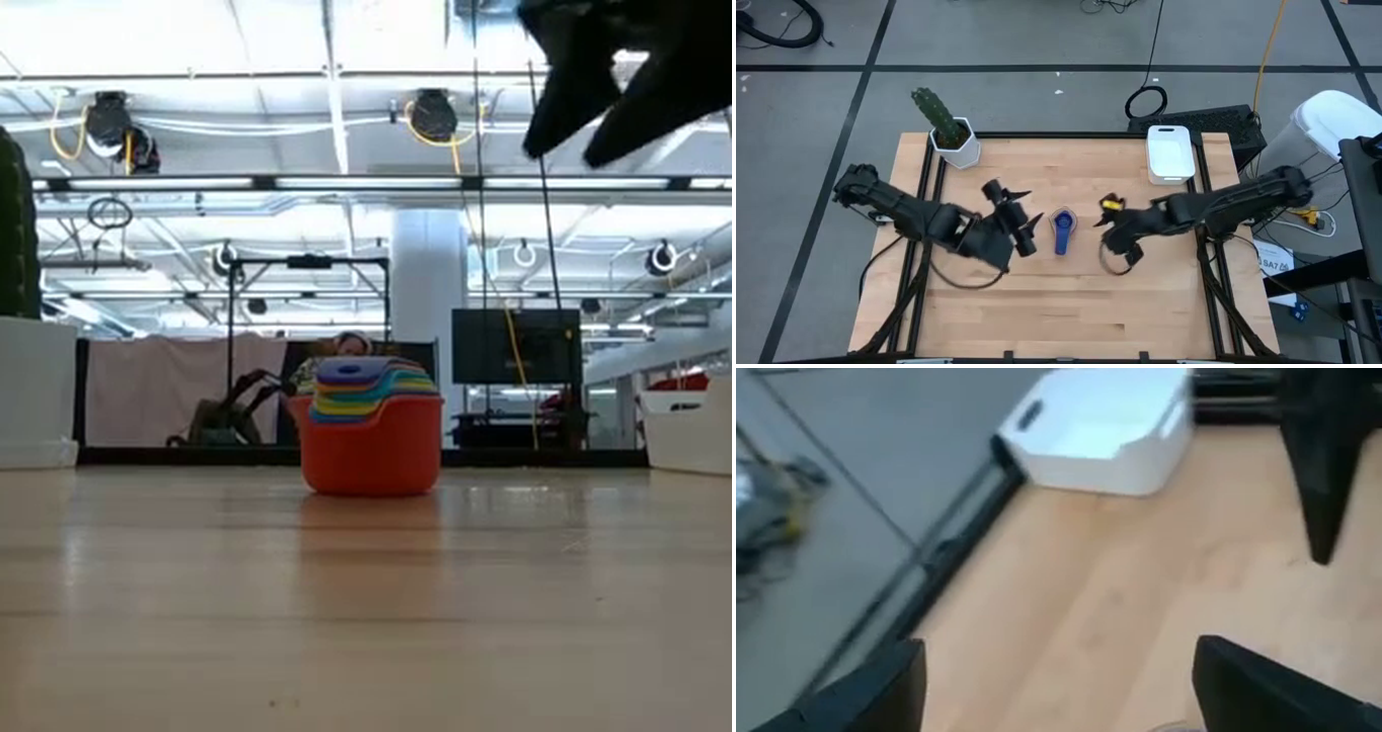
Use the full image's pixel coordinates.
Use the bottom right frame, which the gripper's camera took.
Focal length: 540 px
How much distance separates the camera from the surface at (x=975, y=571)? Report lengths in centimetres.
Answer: About 61.2 cm.
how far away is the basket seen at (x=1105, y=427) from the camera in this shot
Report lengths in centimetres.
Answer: About 69.0 cm.
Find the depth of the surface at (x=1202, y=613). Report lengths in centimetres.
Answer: About 47.7 cm.
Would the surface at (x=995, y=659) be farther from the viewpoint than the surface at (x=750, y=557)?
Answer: No.
